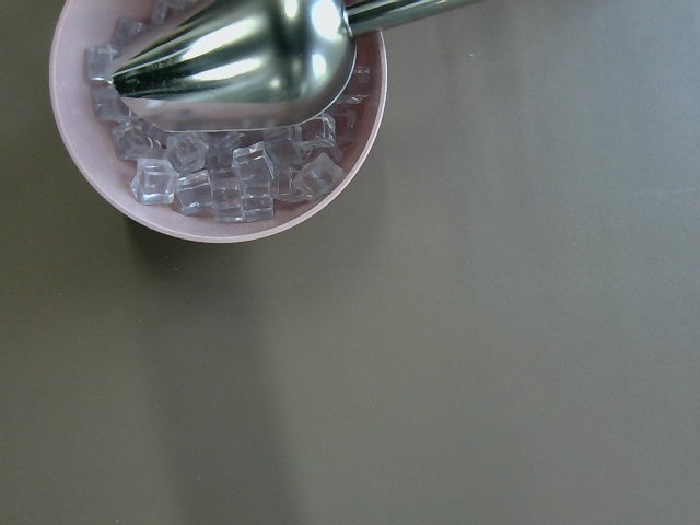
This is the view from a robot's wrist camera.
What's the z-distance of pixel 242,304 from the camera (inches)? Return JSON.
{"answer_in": 15.6}
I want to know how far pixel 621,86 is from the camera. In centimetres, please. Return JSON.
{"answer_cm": 40.5}
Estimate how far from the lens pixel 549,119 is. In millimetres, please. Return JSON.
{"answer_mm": 404}
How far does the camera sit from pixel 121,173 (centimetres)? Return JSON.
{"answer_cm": 33.1}
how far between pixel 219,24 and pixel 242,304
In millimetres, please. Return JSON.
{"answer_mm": 201}
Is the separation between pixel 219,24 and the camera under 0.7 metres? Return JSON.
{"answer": true}
